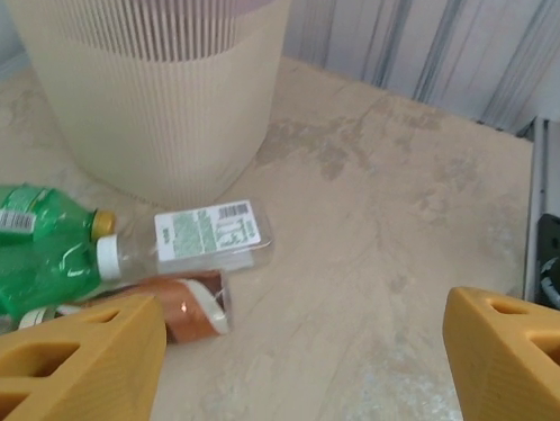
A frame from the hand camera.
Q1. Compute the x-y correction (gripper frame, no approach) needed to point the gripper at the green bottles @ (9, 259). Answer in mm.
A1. Shift 235mm to the left and 162mm down.

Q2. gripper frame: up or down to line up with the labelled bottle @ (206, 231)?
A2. It's down in the gripper's frame.

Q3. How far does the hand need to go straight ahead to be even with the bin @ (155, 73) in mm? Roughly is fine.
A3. Approx. 260mm.

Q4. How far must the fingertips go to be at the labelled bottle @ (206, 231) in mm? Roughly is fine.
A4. It's 334mm.

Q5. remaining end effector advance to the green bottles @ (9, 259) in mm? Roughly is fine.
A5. 206mm more.

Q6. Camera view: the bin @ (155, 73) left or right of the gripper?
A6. My answer: left.

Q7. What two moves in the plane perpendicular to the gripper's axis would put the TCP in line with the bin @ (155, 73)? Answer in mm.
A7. The gripper should go 112mm to the left and 24mm down.

